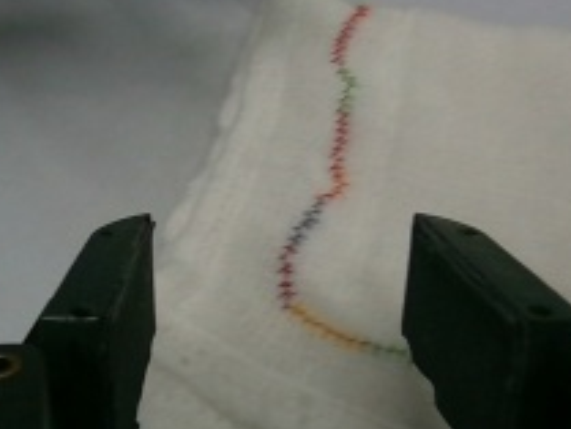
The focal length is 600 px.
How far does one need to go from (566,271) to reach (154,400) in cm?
9.9

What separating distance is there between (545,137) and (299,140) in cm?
6.5

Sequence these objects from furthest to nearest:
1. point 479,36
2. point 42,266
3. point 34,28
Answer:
point 34,28
point 479,36
point 42,266

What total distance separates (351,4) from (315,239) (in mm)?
91

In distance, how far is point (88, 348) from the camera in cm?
6.8

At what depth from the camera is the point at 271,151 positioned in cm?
16.9

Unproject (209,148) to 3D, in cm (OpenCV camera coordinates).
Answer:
(-2.3, -1.9, 17.2)

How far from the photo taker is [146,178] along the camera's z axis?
16.8cm

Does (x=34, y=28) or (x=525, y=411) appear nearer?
(x=525, y=411)

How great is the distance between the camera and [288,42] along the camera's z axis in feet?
0.635

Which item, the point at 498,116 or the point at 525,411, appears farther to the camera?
the point at 498,116

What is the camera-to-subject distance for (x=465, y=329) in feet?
0.269

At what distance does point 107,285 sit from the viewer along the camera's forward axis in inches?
3.03

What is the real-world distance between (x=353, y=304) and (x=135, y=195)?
0.223ft

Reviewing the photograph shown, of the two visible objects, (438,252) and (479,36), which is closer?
(438,252)

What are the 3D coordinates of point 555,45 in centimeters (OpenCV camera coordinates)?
(7.9, -5.0, 18.3)

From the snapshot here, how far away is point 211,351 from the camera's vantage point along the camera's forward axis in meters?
0.138

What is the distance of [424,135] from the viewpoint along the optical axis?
168 millimetres

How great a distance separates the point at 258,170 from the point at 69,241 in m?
0.056

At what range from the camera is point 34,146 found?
0.586 ft

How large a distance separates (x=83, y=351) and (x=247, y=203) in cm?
9.5

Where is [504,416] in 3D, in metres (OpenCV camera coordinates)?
(0.026, 0.024, 0.074)

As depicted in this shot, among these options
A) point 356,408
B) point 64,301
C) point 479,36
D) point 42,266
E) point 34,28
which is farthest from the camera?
point 34,28
